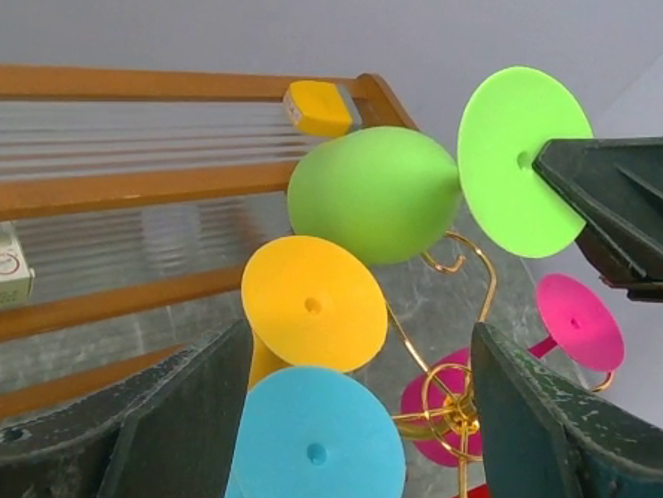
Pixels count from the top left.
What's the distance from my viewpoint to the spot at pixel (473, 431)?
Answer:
309 millimetres.
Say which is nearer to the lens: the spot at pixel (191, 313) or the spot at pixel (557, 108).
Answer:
The spot at pixel (557, 108).
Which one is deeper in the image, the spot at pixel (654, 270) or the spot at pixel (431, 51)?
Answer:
The spot at pixel (431, 51).
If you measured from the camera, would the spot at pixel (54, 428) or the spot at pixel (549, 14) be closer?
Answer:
The spot at pixel (54, 428).
